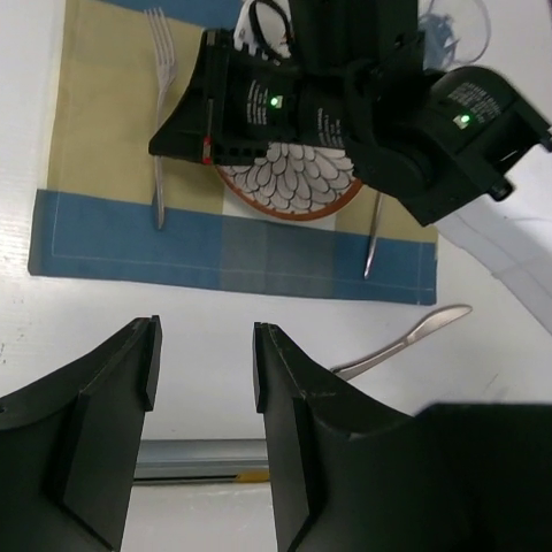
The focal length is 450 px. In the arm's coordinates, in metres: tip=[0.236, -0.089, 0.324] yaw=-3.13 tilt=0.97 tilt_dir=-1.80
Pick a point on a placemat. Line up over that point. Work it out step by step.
Placemat: pixel (96, 230)
Where the gripper would land: (113, 310)
Gap right in the picture ≈ -0.018 m
Gap up in the picture ≈ 0.077 m
Picture right, in the arm's axes = (cos(yaw), sin(yaw)) = (cos(-3.13), sin(-3.13)) = (-1.000, -0.012)
Picture up, in the arm's axes = (-sin(yaw), cos(yaw)) = (0.012, -1.000)
Move = gap right × picture right + gap up × picture up = -0.018 × (-1.000, -0.012) + 0.077 × (0.012, -1.000) = (0.019, -0.077) m
Goal = tip + move = (0.236, -0.089) + (0.019, -0.077) = (0.255, -0.166) m
Distance to move = √(0.019² + (-0.077)²) = 0.079 m
Already lined up (within 0.02 m)? 0.079 ≥ 0.02, so no
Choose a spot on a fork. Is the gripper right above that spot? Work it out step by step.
Fork: pixel (156, 20)
Where the gripper would land: (113, 310)
Gap right in the picture ≈ 0.036 m
Gap up in the picture ≈ 0.298 m
Picture right, in the arm's axes = (cos(yaw), sin(yaw)) = (cos(-3.13), sin(-3.13)) = (-1.000, -0.012)
Picture up, in the arm's axes = (-sin(yaw), cos(yaw)) = (0.012, -1.000)
Move = gap right × picture right + gap up × picture up = 0.036 × (-1.000, -0.012) + 0.298 × (0.012, -1.000) = (-0.032, -0.298) m
Goal = tip + move = (0.236, -0.089) + (-0.032, -0.298) = (0.204, -0.387) m
Distance to move = √((-0.032)² + (-0.298)²) = 0.300 m
Lined up (within 0.02 m)? 0.300 ≥ 0.02, so no
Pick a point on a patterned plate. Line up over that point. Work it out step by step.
Patterned plate: pixel (299, 183)
Where the gripper would land: (113, 310)
Gap right in the picture ≈ 0.199 m
Gap up in the picture ≈ 0.141 m
Picture right, in the arm's axes = (cos(yaw), sin(yaw)) = (cos(-3.13), sin(-3.13)) = (-1.000, -0.012)
Picture up, in the arm's axes = (-sin(yaw), cos(yaw)) = (0.012, -1.000)
Move = gap right × picture right + gap up × picture up = 0.199 × (-1.000, -0.012) + 0.141 × (0.012, -1.000) = (-0.197, -0.143) m
Goal = tip + move = (0.236, -0.089) + (-0.197, -0.143) = (0.039, -0.232) m
Distance to move = √((-0.197)² + (-0.143)²) = 0.243 m
Already lined up (within 0.02 m)? 0.243 ≥ 0.02, so no
